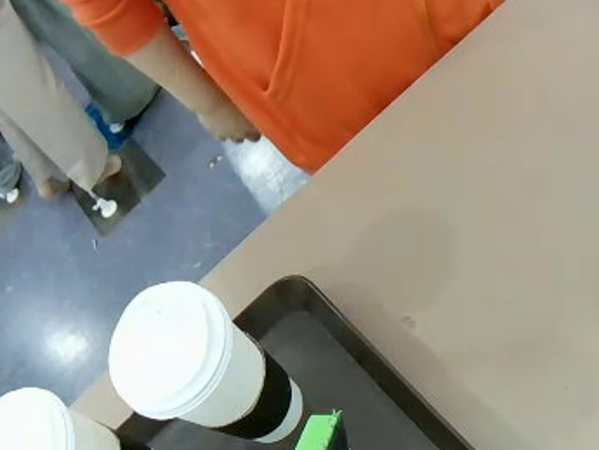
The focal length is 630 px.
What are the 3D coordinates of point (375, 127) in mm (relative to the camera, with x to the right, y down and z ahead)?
(77, -99, 631)

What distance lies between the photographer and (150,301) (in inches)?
15.99

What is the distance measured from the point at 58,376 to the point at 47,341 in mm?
145

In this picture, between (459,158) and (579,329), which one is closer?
(579,329)

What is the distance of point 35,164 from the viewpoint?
202.0 cm

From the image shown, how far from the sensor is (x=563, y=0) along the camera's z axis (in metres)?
0.623

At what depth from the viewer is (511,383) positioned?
0.459 metres

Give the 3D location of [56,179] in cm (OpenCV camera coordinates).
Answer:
(-87.0, -16.1, 213.6)

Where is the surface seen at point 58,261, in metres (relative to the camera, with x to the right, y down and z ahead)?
(-0.834, 0.122, 2.065)

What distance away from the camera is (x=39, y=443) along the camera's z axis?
0.394 m

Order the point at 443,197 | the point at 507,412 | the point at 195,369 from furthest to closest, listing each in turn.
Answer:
the point at 443,197
the point at 507,412
the point at 195,369

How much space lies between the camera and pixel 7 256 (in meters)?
2.202

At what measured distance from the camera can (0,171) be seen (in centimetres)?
230.7

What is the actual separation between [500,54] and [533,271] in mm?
251

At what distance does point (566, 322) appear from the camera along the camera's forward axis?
46.4cm

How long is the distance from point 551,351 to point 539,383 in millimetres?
27

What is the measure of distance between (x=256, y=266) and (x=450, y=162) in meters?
0.210

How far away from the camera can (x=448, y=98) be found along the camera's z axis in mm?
616

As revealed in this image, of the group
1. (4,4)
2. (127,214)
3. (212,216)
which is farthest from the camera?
(127,214)

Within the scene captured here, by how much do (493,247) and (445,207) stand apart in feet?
0.203

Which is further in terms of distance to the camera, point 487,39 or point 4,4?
point 4,4

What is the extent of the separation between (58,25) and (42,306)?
0.913 m

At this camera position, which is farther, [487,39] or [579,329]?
[487,39]
